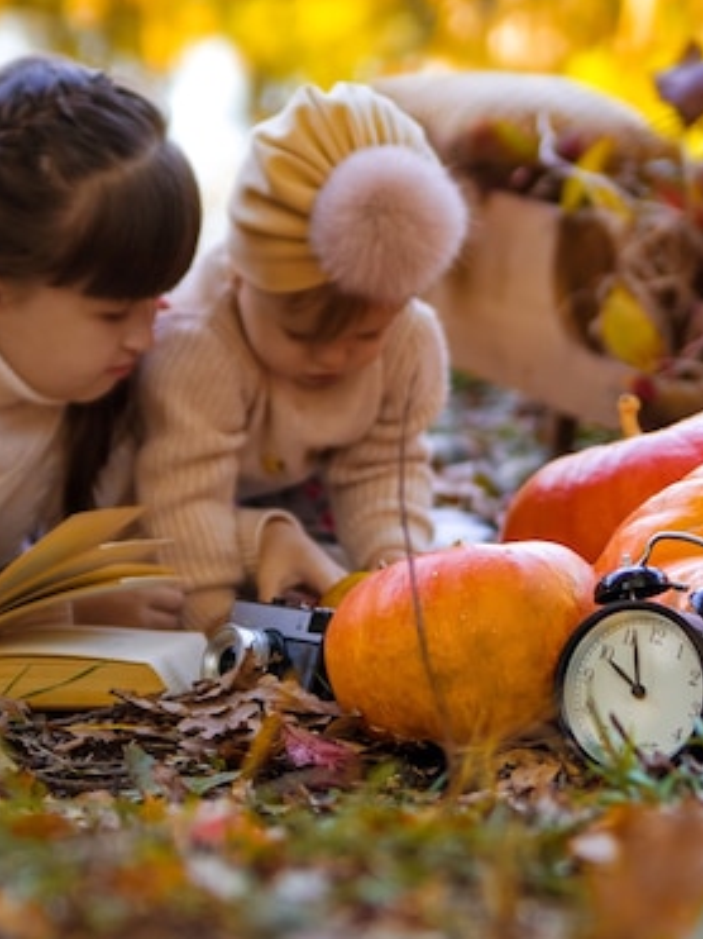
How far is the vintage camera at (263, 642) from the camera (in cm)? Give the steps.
Opposite edges: (203, 654), (323, 653)
Real size ~ 18.7 cm
Apparent size = sqrt((323 - 203)**2 + (654 - 653)**2) = 120 px
Focal length ~ 1830 px
Depth = focal length * real size / apparent size = 1830 * 18.7 / 120 = 285.2 cm
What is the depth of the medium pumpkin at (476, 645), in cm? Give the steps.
Opposite edges: (333, 609), (592, 609)
Real size ~ 34.2 cm
Apparent size = 592 - 333 = 259 px
Depth = focal length * real size / apparent size = 1830 * 34.2 / 259 = 241.6 cm
